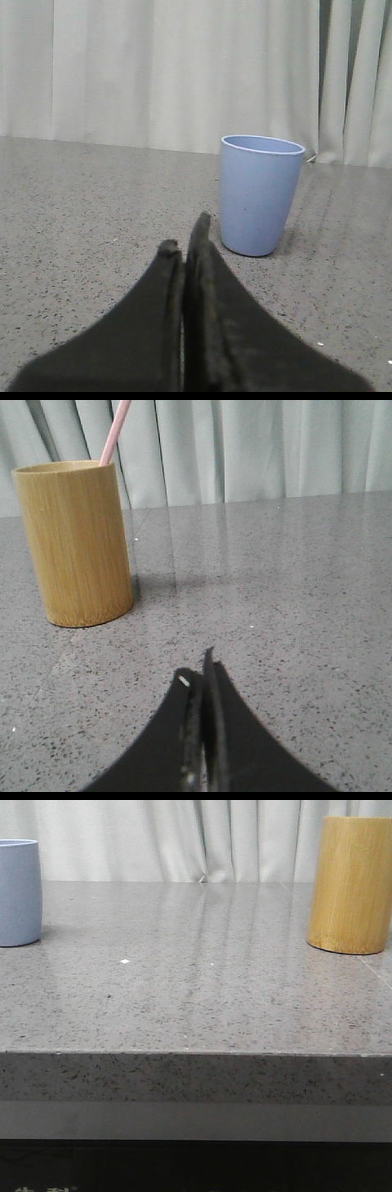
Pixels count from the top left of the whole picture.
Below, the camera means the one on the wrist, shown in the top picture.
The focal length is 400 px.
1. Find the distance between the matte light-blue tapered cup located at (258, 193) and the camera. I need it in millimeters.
355
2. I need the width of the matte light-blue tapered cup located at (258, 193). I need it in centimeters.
6.8
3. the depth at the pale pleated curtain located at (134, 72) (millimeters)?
746
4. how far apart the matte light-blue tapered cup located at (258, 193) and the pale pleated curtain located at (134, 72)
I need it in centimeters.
47.4
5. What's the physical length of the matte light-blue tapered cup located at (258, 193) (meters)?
0.123
